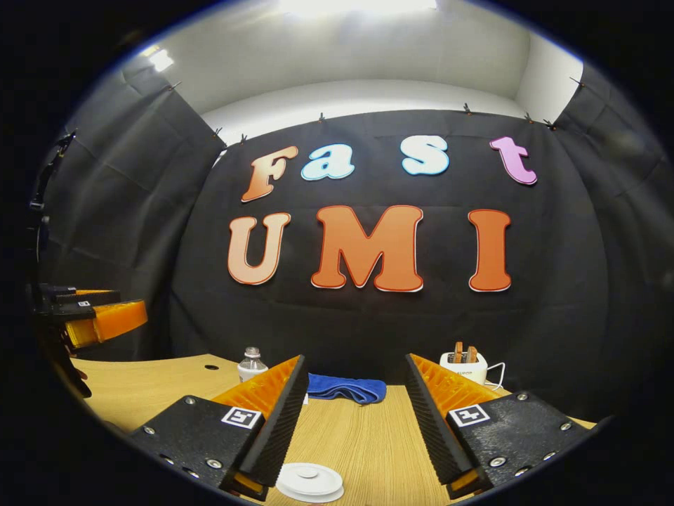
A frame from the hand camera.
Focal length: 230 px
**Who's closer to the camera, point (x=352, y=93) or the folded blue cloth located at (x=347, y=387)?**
folded blue cloth located at (x=347, y=387)

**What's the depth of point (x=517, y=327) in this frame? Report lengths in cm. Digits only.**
50.0

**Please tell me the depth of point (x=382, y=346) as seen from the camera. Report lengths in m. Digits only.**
0.648

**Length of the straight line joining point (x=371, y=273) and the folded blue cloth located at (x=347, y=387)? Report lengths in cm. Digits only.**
41.1

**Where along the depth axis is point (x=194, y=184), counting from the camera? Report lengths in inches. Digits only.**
42.2

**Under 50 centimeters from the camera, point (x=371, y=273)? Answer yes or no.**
no

